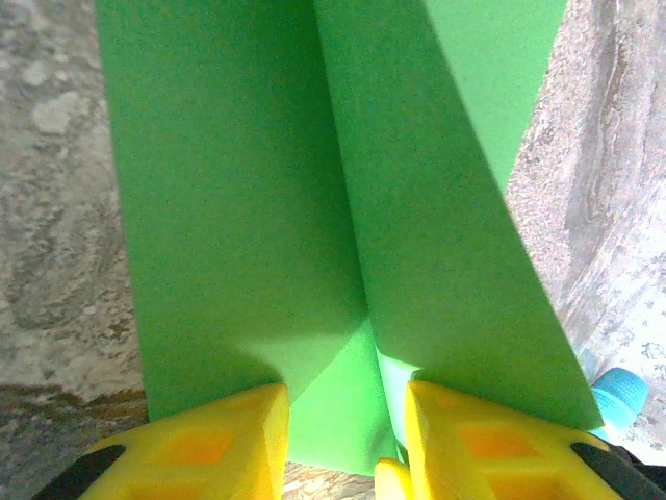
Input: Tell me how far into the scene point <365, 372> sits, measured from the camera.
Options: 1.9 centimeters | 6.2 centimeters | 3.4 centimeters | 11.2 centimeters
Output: 11.2 centimeters
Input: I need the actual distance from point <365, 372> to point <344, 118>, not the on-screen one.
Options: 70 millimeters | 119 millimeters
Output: 70 millimeters
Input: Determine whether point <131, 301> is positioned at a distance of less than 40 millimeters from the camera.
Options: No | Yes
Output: No
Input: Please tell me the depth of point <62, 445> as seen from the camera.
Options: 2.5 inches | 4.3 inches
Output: 2.5 inches
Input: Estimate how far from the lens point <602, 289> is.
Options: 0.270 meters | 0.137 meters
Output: 0.270 meters
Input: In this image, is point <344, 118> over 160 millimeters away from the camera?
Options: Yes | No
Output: No
